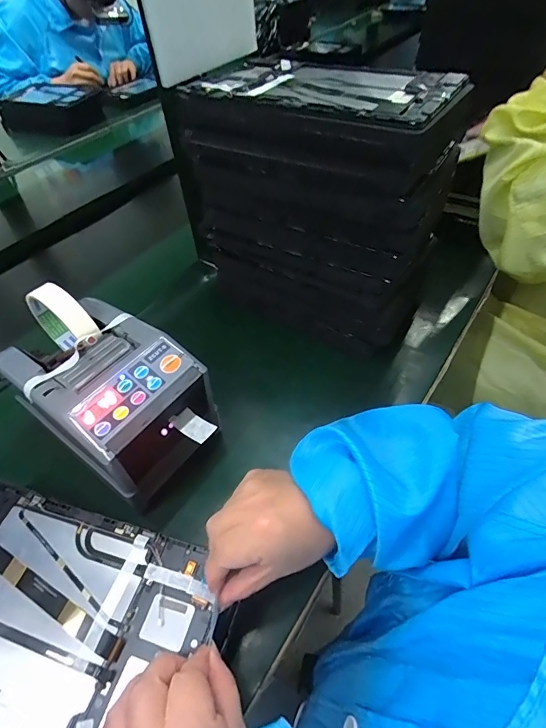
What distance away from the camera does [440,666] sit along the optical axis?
230 mm

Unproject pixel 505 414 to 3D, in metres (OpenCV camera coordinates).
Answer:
(0.183, 0.040, 0.313)

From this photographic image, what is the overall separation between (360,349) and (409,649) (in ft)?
0.99

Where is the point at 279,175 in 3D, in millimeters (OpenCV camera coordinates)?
(6, -181, 384)

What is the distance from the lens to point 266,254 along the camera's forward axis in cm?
46.4

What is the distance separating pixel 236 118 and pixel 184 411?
0.27 m

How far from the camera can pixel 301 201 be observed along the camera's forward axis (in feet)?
1.28

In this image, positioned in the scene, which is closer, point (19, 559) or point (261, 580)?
point (261, 580)

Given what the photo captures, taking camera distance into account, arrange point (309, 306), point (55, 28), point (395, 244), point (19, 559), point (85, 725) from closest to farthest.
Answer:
point (85, 725) < point (19, 559) < point (395, 244) < point (309, 306) < point (55, 28)

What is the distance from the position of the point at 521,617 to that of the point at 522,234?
0.39 meters

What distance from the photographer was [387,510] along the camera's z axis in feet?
0.88

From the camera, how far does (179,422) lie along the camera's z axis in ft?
1.11

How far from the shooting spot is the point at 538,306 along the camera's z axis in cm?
67.2

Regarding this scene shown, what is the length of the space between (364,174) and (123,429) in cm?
28.4

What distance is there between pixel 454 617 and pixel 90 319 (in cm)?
35.4

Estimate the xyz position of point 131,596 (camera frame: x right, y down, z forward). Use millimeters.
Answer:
(-102, 168, 287)

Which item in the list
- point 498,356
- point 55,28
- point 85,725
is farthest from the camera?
point 55,28

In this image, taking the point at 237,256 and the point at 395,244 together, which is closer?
the point at 395,244

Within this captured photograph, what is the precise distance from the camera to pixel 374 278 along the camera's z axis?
0.40 m

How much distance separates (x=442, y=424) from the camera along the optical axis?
308mm

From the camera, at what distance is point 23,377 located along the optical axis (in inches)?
12.92

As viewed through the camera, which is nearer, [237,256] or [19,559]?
[19,559]

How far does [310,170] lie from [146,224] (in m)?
0.89
